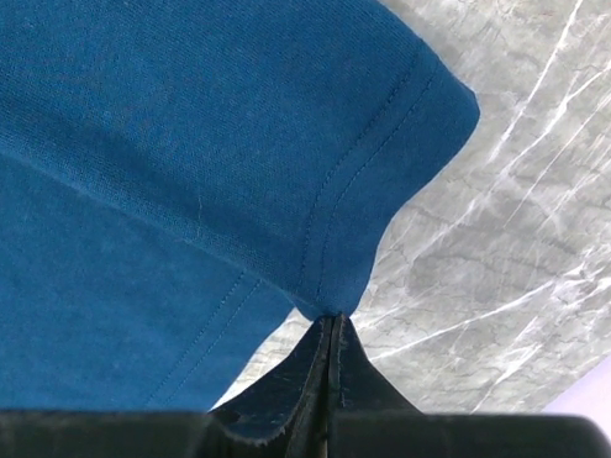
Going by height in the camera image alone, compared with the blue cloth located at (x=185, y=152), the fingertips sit lower.
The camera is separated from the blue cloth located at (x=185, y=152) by 13.0 cm.
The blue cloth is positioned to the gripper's left.
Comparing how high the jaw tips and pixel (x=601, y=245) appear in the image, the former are lower.
